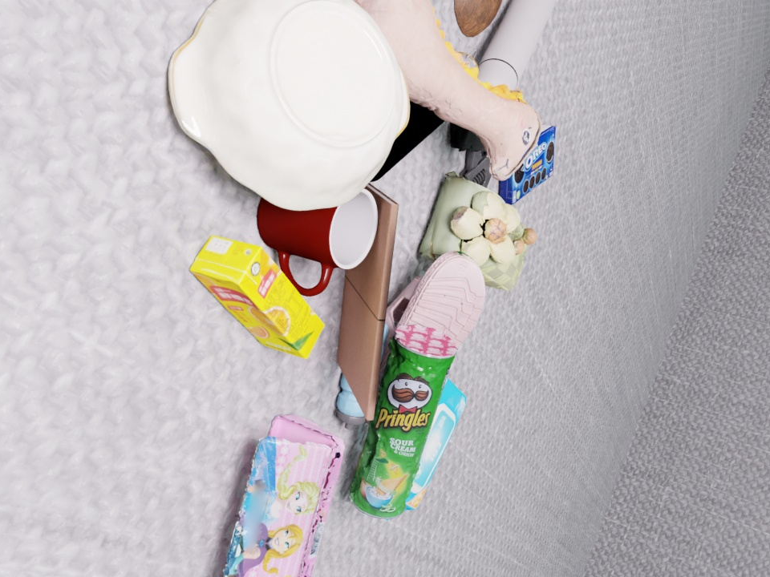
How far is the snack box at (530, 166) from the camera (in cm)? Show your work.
Edges: (556, 128), (500, 196)
Physical size across the view: about 13.3 cm
Apparent size = sqrt((556 - 500)^2 + (196 - 128)^2) = 88 px
Focal length: about 740 px
Depth = focal length * physical size / apparent size = 740 * 13.3 / 88 = 111.8 cm
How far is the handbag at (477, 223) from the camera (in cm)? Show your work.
Edges: (435, 199), (534, 242)
Physical size across the view: about 13.7 cm
Apparent size = sqrt((534 - 435)^2 + (242 - 199)^2) = 108 px
Depth = focal length * physical size / apparent size = 740 * 13.7 / 108 = 93.9 cm
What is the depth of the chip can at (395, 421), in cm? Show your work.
Edges: (426, 328), (376, 516)
Physical size across the view: about 22.2 cm
Apparent size = sqrt((426 - 376)^2 + (516 - 328)^2) = 195 px
Depth = focal length * physical size / apparent size = 740 * 22.2 / 195 = 84.2 cm
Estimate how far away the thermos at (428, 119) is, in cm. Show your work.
Edges: (474, 64), (374, 181)
Physical size across the view: about 16.4 cm
Apparent size = sqrt((474 - 374)^2 + (181 - 64)^2) = 154 px
Depth = focal length * physical size / apparent size = 740 * 16.4 / 154 = 78.8 cm
